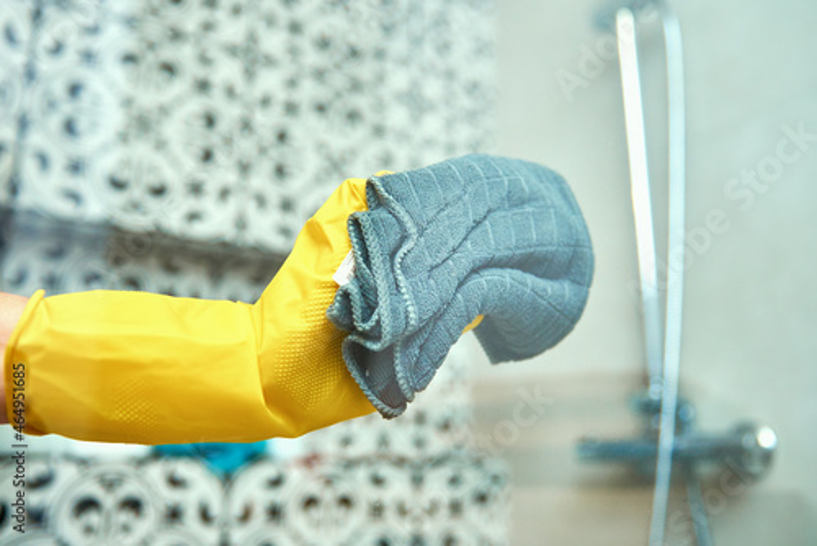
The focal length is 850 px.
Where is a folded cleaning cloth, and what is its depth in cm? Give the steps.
Pixel: (458, 270)
Opposite edges: (343, 345), (572, 198)
Apparent span = √((572 - 343)² + (345 - 198)²) = 272 px
True span ≈ 17.0 cm
Depth = focal length × true span / apparent span = 850 × 17.0 / 272 = 53.1 cm
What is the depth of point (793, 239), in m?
0.747
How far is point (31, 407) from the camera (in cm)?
47.4
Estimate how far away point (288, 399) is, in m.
0.514
